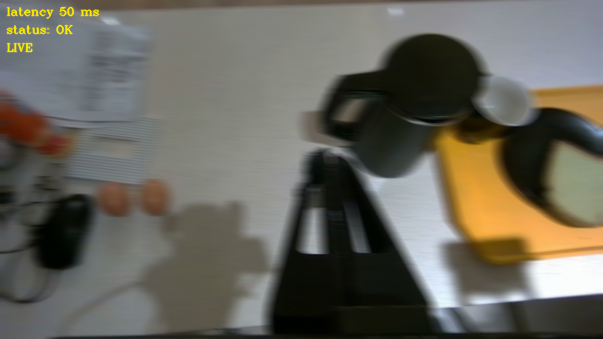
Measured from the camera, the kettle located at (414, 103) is 35.8 centimeters away.
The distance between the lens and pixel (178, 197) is 51.5 centimeters.
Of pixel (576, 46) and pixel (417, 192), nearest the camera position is pixel (417, 192).
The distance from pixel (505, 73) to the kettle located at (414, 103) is 39.4 centimeters.
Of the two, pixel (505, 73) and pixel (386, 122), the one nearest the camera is pixel (386, 122).
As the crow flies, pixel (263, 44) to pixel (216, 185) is 30.9 centimeters.
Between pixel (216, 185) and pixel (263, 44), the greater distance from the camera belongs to pixel (263, 44).
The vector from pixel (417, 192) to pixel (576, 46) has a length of 48.9 centimeters.
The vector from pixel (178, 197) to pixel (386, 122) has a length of 35.3 centimeters.
